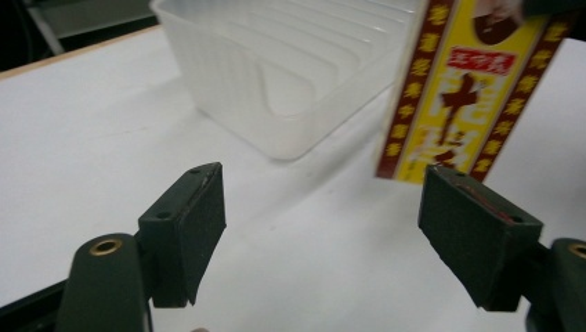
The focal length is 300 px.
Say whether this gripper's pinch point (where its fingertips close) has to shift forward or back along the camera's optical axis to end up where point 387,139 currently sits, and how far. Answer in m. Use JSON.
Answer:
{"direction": "forward", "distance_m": 0.053}

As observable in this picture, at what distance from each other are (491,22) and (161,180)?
0.223 m

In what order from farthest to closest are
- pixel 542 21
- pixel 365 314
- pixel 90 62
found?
pixel 90 62 > pixel 365 314 > pixel 542 21

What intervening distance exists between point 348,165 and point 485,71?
0.385 feet

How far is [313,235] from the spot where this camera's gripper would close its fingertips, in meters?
0.091

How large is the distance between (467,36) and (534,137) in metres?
0.188

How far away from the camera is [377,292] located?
0.171 metres

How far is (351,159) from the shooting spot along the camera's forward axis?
242 millimetres

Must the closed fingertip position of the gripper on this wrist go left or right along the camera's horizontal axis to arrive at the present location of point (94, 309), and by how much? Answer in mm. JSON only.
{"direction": "left", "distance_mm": 39}

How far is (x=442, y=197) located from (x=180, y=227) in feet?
0.230

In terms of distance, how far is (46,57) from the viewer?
1.370 meters

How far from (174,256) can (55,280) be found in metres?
0.170

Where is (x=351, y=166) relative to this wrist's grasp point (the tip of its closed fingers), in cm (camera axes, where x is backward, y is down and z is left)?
(-12.3, -0.7, -3.7)

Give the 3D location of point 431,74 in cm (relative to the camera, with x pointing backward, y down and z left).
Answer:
(-14.4, -4.5, -6.7)

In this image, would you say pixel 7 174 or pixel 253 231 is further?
pixel 7 174

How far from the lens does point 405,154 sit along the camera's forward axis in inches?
6.64

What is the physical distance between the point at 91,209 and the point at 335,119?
0.194m

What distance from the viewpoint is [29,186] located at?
0.737 ft

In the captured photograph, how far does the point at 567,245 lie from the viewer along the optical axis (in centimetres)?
6.2

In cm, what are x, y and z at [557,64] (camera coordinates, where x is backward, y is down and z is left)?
(-34.6, -11.8, -30.7)

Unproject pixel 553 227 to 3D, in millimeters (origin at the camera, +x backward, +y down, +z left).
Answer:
(-201, 41, -175)

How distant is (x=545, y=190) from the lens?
0.222 metres

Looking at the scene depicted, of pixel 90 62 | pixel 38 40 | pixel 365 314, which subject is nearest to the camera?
pixel 365 314

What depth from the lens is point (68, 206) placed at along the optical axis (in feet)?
0.695

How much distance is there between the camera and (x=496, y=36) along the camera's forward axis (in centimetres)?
13.0

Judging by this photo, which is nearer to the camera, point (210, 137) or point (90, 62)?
point (210, 137)

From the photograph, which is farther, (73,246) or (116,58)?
(116,58)
